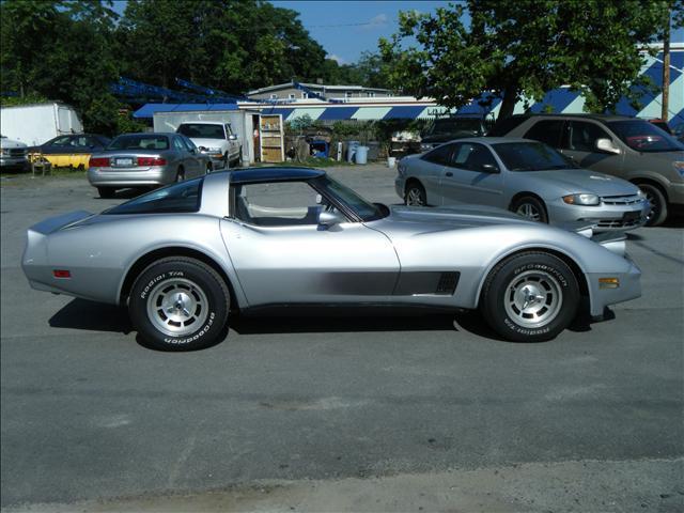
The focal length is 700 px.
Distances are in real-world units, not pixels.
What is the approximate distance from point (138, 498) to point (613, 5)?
18.6 metres

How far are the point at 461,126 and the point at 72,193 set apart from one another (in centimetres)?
1444

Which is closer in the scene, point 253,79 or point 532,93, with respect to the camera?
point 532,93

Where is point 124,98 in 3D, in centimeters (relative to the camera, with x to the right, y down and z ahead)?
(-1286, -932, 4153)

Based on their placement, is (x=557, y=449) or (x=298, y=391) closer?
(x=557, y=449)

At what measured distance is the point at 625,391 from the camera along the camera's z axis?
449cm

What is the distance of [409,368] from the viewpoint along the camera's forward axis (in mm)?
4902

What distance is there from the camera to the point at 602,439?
3830mm

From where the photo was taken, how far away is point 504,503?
324 cm

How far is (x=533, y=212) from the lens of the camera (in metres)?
9.21

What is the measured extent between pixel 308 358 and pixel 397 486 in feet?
6.07

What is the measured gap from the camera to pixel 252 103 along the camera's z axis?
3741 cm

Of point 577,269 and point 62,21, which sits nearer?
point 577,269

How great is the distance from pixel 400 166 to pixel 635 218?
4310 mm

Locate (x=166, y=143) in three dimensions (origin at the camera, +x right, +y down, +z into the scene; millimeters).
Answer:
(-3972, -2547, 15867)

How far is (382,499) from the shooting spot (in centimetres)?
328

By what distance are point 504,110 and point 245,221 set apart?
52.0ft

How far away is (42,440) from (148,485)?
77 centimetres

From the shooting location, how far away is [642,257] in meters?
8.70

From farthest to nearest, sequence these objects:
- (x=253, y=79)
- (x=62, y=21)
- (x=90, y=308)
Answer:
(x=253, y=79) > (x=62, y=21) > (x=90, y=308)

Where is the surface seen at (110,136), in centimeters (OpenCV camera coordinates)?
(-1206, -626, 3659)

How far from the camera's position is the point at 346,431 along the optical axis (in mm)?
3943

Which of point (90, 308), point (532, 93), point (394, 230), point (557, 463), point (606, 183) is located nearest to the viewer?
point (557, 463)
